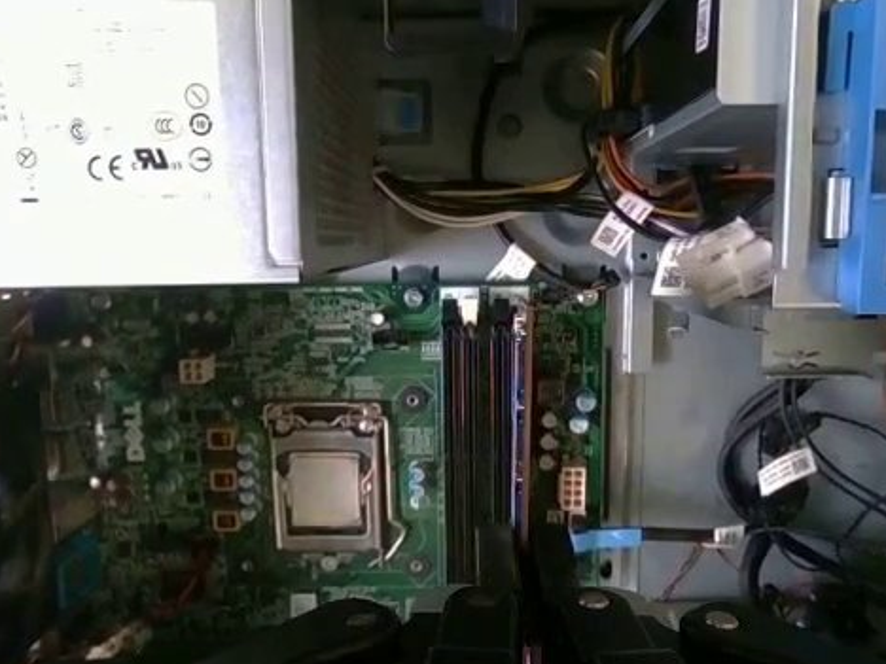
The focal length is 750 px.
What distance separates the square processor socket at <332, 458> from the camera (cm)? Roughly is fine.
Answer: 32 centimetres
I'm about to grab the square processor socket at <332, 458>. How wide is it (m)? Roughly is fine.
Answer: 0.05 metres
